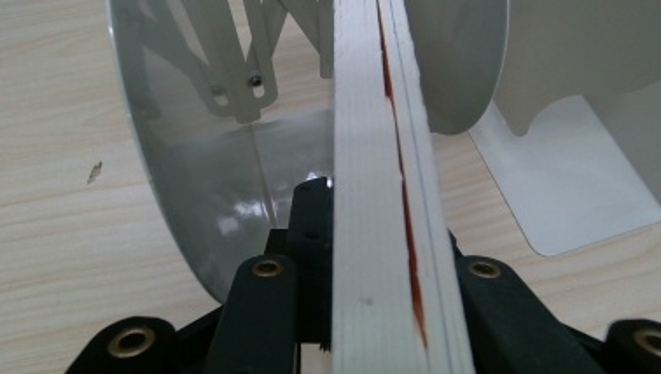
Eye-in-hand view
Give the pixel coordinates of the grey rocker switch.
I can't answer that: there isn't a grey rocker switch in the photo.
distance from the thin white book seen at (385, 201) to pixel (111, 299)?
Close to 0.194 m.
